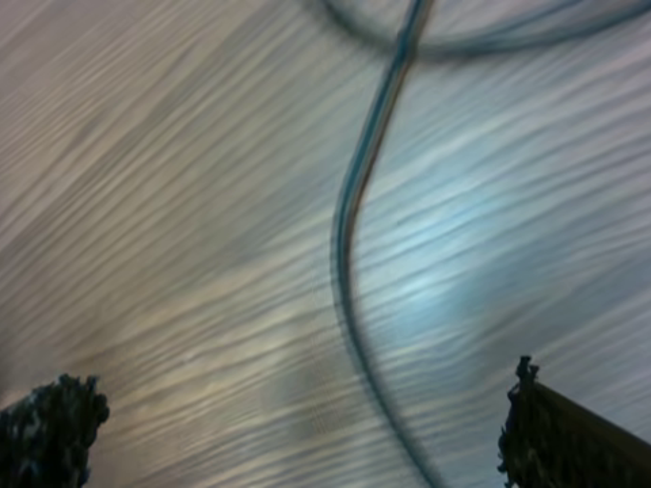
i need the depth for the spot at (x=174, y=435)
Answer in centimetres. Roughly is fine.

about 21 centimetres

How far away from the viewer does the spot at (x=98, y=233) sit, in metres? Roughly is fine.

about 0.24 metres

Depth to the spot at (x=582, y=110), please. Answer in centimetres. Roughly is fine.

about 17 centimetres

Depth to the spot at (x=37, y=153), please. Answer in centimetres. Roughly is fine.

about 26 centimetres

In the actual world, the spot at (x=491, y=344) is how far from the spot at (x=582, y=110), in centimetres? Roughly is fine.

about 10 centimetres

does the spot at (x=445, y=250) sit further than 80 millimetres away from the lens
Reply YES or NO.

YES

